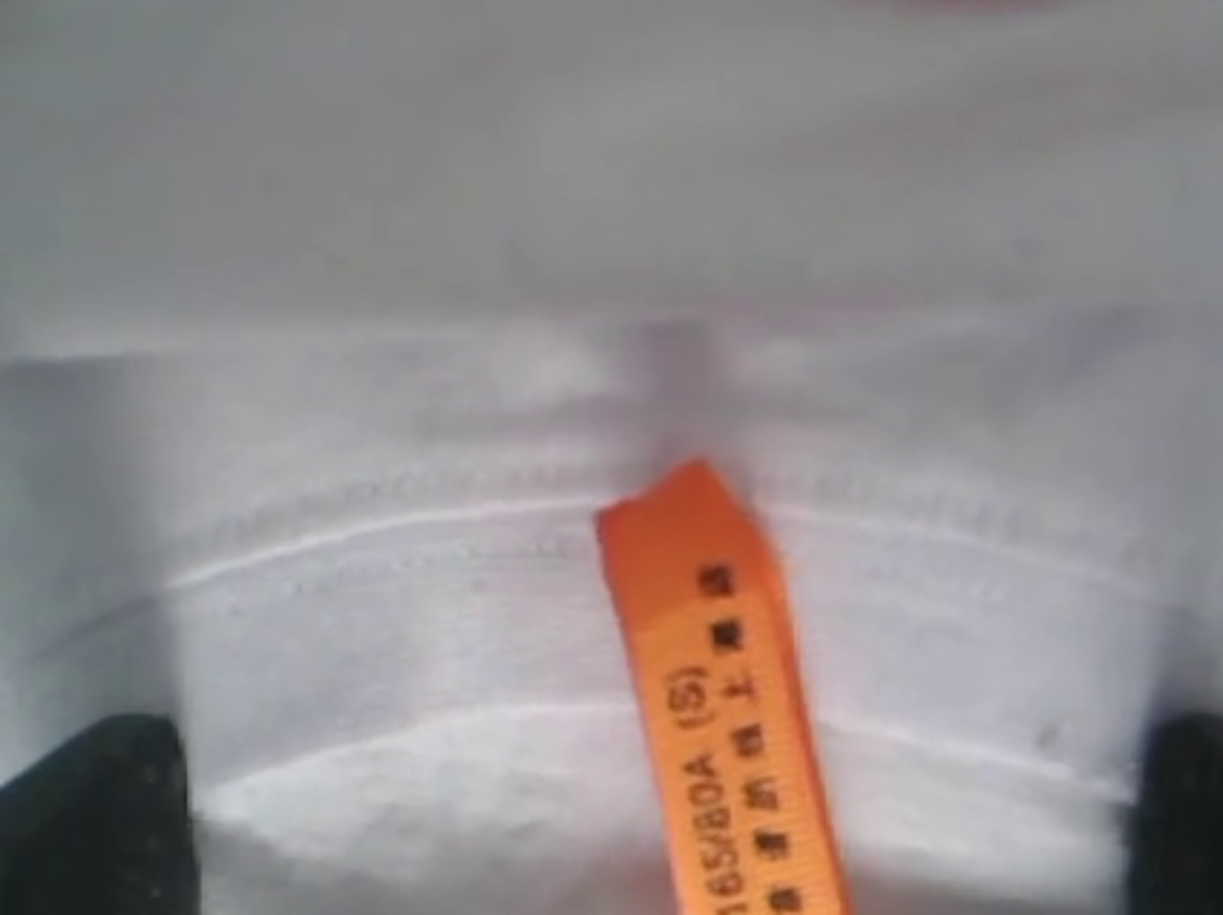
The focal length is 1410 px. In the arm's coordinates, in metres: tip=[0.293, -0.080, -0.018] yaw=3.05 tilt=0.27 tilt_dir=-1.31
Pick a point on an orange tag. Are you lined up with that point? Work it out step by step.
Orange tag: at (692, 571)
Where the gripper would land: (661, 803)
Error right in the picture ≈ 0.003 m
Error up in the picture ≈ 0.021 m
Picture right, in the arm's axes = (cos(yaw), sin(yaw)) = (cos(3.05), sin(3.05)) = (-0.996, 0.091)
Picture up, in the arm's axes = (-sin(yaw), cos(yaw)) = (-0.091, -0.996)
Move = error right × picture right + error up × picture up = 0.003 × (-0.996, 0.091) + 0.021 × (-0.091, -0.996) = (-0.005, -0.021) m
Goal = tip + move = (0.293, -0.080) + (-0.005, -0.021) = (0.288, -0.101) m
Length of the move = √((-0.005)² + (-0.021)²) = 0.022 m
Lined up (within 0.02 m)? 0.022 ≥ 0.02, so no
